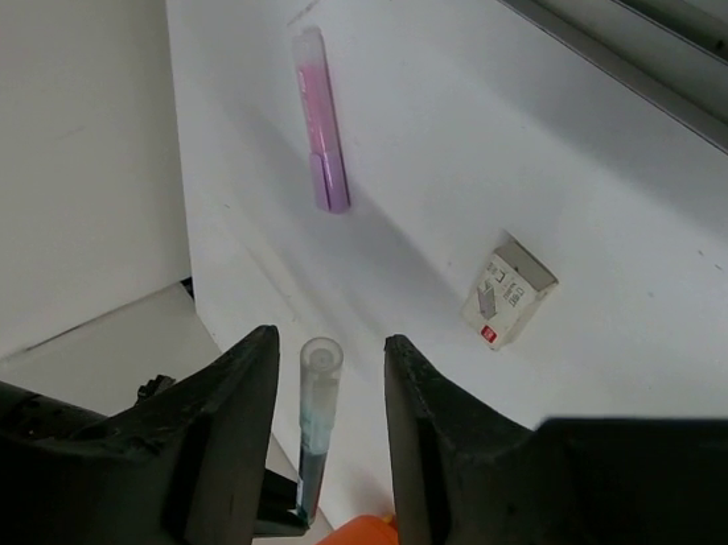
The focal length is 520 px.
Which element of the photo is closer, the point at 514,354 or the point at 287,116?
the point at 514,354

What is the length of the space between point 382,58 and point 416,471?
25.8 centimetres

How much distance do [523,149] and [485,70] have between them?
4.0 centimetres

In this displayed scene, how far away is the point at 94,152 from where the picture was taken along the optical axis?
642 mm

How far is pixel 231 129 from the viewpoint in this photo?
0.485 metres

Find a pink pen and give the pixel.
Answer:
(321, 122)

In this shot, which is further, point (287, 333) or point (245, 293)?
point (245, 293)

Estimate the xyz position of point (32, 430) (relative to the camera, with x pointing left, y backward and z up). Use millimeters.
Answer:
(163, -247, -78)

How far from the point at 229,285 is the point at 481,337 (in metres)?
0.462

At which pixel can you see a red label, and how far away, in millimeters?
(489,334), 279 millimeters

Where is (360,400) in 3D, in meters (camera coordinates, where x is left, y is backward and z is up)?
(0.004, -0.481, -0.119)

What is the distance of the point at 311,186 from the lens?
0.404 meters

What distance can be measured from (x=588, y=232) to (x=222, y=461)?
0.190 m

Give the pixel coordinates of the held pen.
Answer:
(317, 411)

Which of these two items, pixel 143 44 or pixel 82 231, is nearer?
pixel 143 44

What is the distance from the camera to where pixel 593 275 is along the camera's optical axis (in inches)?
9.11

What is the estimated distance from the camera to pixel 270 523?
22.1 centimetres

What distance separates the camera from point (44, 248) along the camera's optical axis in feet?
2.269

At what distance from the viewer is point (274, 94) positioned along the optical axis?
39.8cm

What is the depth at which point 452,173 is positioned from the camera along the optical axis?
27.8cm
